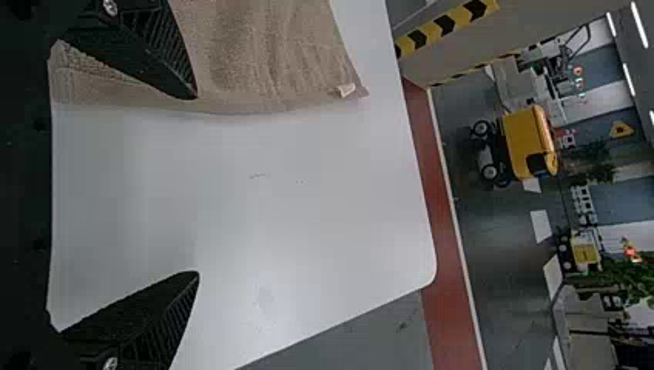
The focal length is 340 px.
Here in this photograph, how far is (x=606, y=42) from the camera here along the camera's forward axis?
10.540 m

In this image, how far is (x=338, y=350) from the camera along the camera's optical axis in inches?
56.86

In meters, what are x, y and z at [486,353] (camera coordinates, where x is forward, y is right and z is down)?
(2.803, 1.304, 1.438)

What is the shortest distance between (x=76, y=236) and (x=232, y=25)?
0.200 metres

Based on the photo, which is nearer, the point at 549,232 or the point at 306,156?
the point at 306,156

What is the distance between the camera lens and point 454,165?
3257 millimetres

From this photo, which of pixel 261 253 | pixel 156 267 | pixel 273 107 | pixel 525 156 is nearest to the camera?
pixel 156 267

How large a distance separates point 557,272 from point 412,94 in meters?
5.937

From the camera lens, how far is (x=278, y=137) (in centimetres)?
30.6

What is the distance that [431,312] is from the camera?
219.5 centimetres

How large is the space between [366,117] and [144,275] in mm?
317

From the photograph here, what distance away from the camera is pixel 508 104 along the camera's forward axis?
5995 mm

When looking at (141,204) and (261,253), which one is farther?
(261,253)

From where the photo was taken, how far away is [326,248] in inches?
12.70

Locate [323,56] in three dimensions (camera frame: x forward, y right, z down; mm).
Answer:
(375, -10, -143)

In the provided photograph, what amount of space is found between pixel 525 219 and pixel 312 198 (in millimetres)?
5890

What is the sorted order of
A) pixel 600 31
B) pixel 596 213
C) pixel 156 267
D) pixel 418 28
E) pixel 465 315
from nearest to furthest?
pixel 156 267 → pixel 418 28 → pixel 465 315 → pixel 600 31 → pixel 596 213

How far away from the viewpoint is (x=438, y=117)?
10.543 feet

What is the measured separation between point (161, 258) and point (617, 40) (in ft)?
45.620

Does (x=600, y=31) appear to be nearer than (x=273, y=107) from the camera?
No

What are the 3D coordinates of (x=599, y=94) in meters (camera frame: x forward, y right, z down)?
(10.995, 8.855, -2.946)

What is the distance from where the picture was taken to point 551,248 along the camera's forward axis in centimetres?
653.5
